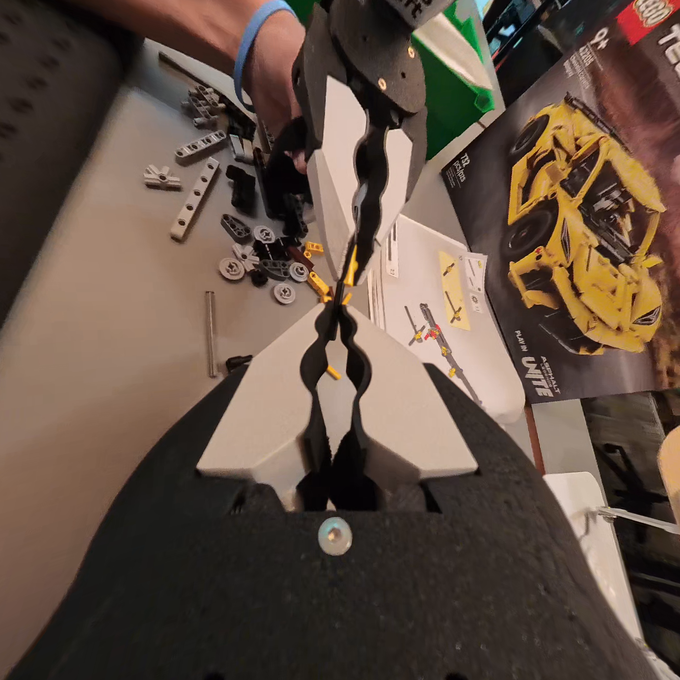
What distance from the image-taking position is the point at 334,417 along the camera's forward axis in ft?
0.776

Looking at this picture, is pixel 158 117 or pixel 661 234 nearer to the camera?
pixel 158 117

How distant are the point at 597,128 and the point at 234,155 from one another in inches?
15.07

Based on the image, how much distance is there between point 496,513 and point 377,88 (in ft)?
0.670

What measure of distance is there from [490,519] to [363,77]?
205 mm

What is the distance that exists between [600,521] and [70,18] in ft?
2.421

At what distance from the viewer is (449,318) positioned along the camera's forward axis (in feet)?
1.149

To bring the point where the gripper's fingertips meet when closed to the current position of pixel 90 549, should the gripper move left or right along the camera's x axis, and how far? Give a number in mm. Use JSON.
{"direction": "left", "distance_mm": 44}

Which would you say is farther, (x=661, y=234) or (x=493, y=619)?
(x=661, y=234)

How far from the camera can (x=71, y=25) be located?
0.649 feet

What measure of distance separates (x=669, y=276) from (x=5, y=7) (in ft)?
1.838

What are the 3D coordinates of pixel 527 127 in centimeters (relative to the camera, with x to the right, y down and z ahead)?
(23.6, -26.7, 35.9)

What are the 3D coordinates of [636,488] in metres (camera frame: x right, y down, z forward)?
(1.693, 0.850, 1.629)

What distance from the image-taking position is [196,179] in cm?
22.8

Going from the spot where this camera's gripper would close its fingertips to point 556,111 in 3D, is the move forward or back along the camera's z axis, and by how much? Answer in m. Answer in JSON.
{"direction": "forward", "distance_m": 0.182}

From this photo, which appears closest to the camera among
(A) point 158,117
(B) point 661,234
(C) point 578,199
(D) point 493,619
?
(D) point 493,619

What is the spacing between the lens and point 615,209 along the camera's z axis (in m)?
0.304

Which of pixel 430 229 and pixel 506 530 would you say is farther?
pixel 430 229

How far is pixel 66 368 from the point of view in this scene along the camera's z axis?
160mm

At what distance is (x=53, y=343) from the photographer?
0.160 meters

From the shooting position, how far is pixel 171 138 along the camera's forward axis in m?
0.236

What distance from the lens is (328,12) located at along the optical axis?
0.155m

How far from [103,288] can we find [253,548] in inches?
7.91

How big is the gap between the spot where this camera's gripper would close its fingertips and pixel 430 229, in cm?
30.8

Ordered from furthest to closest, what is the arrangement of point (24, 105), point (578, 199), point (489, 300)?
1. point (489, 300)
2. point (578, 199)
3. point (24, 105)

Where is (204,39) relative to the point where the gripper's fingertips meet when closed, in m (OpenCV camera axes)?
(-0.098, -0.204, 0.056)

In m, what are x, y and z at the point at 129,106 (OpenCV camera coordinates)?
(-0.166, -0.184, 0.225)
